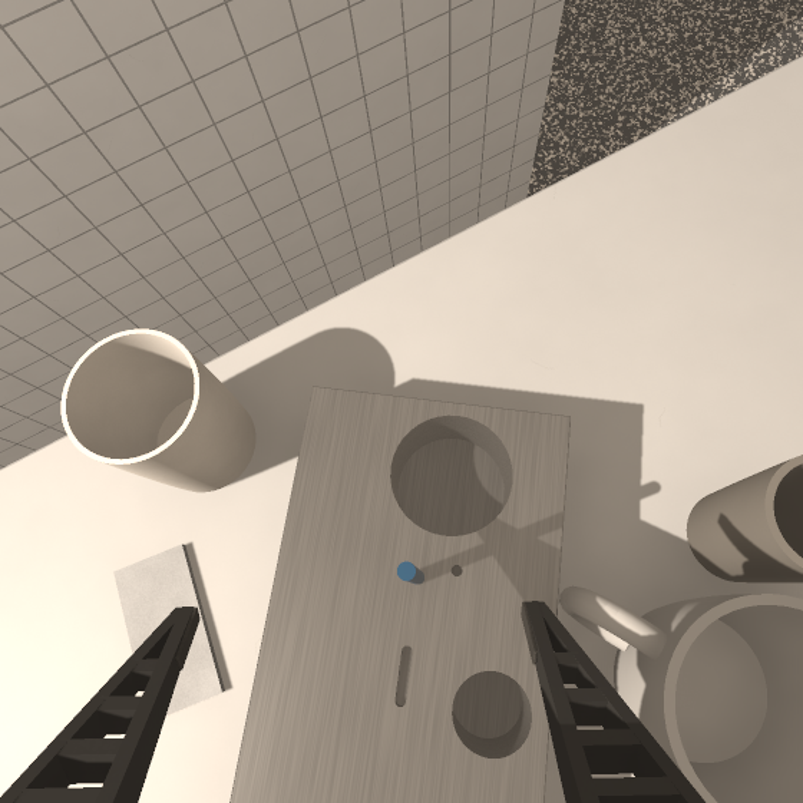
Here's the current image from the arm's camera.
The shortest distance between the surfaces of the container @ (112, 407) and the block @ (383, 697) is 3.4 cm.
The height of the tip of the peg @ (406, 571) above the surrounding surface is 6.6 cm.
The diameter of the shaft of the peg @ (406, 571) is 0.5 cm.
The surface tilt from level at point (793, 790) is 87°.
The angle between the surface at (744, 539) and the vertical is 1°.
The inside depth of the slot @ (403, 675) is 0.4 cm.
